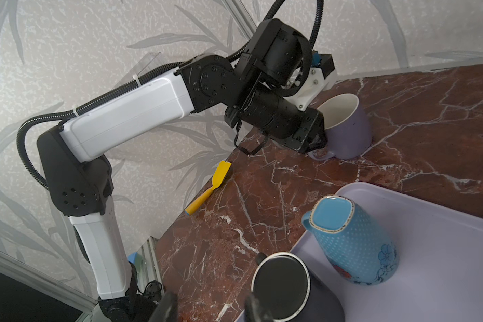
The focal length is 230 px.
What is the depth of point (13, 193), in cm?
67.0
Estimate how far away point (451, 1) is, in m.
0.389
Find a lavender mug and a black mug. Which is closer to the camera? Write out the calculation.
Lavender mug: at (347, 124), depth: about 40.0 cm
Black mug: at (303, 305), depth: about 24.9 cm
Compare the depths: 24.9 < 40.0
Answer: black mug
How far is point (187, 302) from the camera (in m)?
0.513
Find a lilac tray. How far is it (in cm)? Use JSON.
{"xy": [454, 315], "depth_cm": 23.8}
